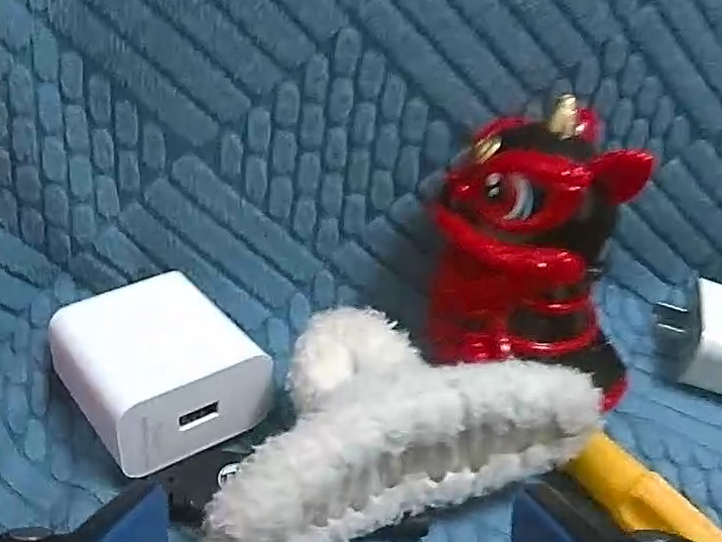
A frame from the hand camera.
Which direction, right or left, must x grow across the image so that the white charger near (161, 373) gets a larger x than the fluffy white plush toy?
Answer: left
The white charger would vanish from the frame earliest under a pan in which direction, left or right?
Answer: right
